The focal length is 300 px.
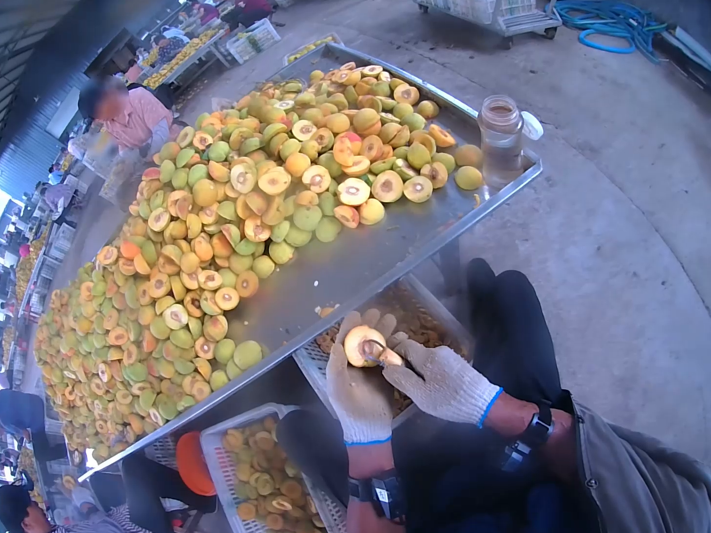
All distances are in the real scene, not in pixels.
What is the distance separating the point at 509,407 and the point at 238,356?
55.7cm

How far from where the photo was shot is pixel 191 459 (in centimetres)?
91.4

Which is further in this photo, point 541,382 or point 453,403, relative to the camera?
point 541,382

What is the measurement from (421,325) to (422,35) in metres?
2.027

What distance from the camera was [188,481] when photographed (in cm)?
82.0

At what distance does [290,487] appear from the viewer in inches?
26.83

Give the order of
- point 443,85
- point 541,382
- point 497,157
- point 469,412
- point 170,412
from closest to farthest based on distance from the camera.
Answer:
1. point 469,412
2. point 541,382
3. point 497,157
4. point 170,412
5. point 443,85

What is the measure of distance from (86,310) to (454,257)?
120.1 centimetres

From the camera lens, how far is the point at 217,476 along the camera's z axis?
70.9 centimetres

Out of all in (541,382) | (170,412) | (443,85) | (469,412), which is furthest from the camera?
(443,85)

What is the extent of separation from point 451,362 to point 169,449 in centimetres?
134.5

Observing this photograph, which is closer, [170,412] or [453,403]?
[453,403]

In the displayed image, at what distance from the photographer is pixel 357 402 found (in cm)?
35.0

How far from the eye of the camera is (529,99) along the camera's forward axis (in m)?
1.171

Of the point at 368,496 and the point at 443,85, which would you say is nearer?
the point at 368,496

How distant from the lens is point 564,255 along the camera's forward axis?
0.888 m

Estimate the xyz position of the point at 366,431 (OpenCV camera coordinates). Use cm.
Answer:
(1.5, 21.1, 34.5)

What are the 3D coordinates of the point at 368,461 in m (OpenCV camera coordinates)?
(0.018, 0.250, 0.330)

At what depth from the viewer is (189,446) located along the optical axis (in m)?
0.940

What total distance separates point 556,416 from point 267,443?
76.4 cm

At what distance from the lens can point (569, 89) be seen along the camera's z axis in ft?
3.618

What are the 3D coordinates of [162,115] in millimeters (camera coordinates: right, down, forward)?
(-1022, -832, 1224)

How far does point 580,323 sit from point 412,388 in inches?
32.16
